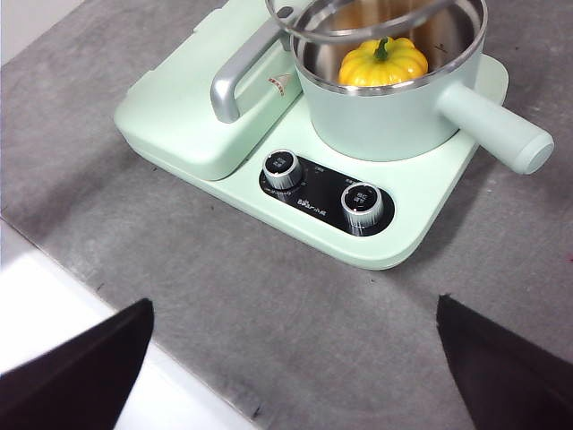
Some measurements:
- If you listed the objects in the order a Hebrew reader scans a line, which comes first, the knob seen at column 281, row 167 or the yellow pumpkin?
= the yellow pumpkin
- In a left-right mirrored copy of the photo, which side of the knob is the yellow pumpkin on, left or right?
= left
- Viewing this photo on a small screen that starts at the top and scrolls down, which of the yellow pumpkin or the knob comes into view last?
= the knob
